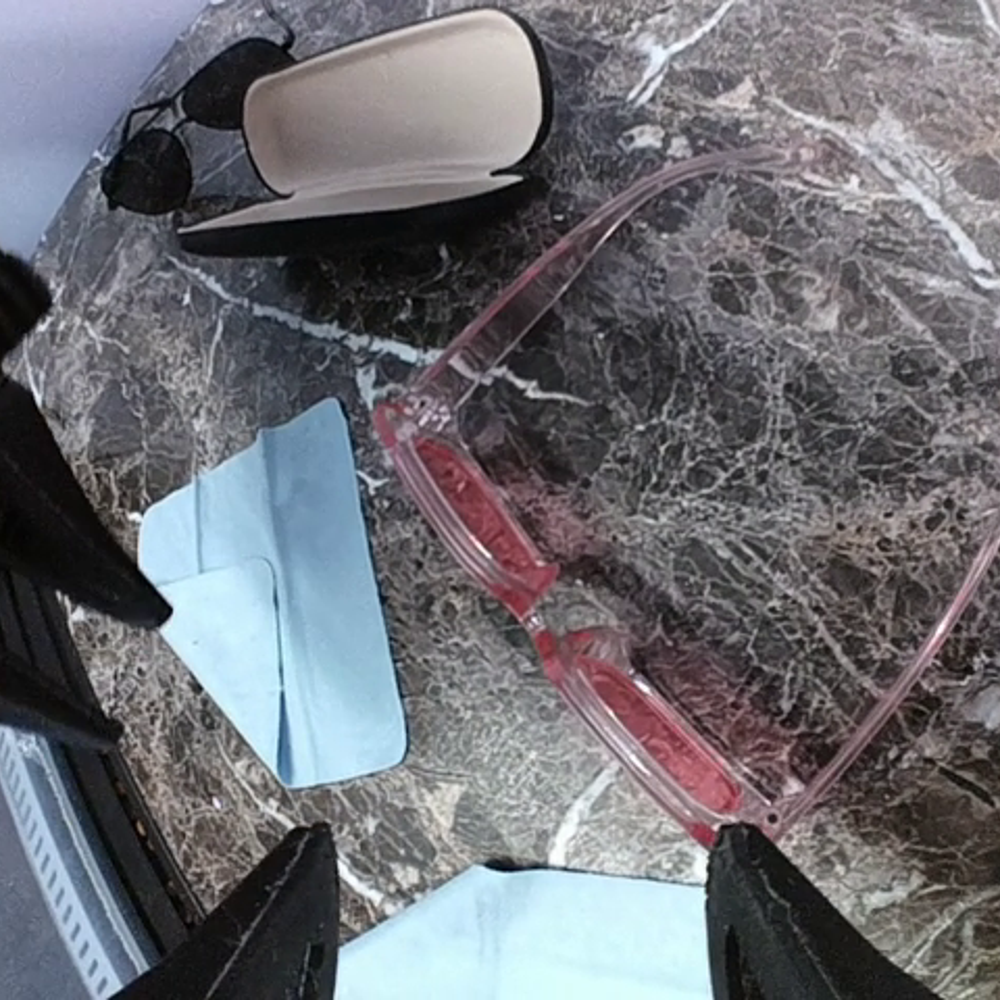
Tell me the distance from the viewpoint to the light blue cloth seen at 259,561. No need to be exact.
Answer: 26 centimeters
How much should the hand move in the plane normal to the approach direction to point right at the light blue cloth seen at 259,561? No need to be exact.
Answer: 10 centimeters left and 4 centimeters down
